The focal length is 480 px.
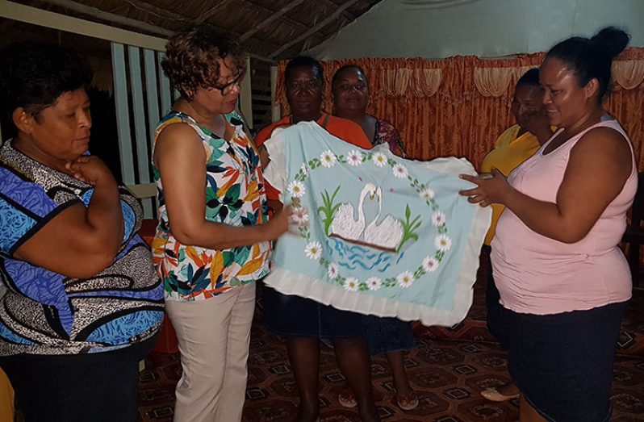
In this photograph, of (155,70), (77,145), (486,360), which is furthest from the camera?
(155,70)

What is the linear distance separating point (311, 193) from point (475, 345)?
205 cm

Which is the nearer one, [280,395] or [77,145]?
[77,145]

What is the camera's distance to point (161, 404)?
243 centimetres

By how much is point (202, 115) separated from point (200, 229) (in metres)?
0.35

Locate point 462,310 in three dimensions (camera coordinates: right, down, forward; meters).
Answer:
(0.49, 0.35, 1.67)

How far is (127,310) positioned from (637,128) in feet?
17.1

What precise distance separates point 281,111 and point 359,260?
4.21 m

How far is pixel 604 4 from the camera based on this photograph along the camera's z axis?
464 cm

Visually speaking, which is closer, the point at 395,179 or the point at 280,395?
the point at 395,179

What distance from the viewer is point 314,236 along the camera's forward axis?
1.58 metres

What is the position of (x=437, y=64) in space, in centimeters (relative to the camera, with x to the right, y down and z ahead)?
(124, -158, 516)

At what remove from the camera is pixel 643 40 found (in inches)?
181

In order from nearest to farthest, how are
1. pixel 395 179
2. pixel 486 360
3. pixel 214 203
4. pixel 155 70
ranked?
1. pixel 214 203
2. pixel 395 179
3. pixel 486 360
4. pixel 155 70

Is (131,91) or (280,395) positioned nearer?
(280,395)

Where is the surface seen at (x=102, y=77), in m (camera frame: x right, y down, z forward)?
(-1.43, -0.87, 3.10)

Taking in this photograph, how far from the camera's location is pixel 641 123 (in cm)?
474

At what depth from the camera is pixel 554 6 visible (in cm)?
480

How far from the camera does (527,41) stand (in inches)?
193

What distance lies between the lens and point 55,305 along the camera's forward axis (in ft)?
3.52

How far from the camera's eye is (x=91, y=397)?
1116 mm

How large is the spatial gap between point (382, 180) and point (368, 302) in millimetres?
430

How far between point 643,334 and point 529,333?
206cm
